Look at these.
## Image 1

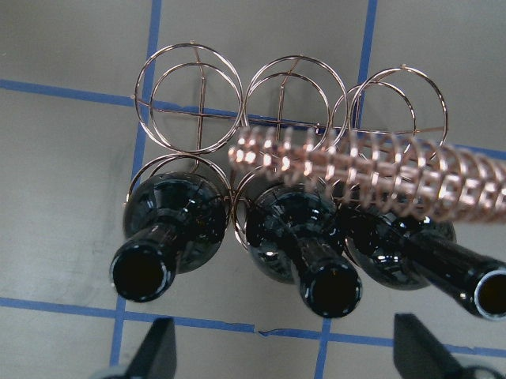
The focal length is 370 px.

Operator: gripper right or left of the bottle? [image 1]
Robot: right
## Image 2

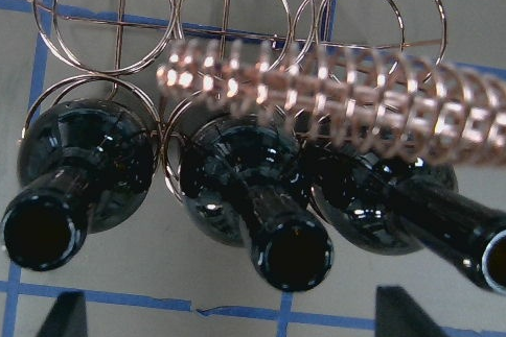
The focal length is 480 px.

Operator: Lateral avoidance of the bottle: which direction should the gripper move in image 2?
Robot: right
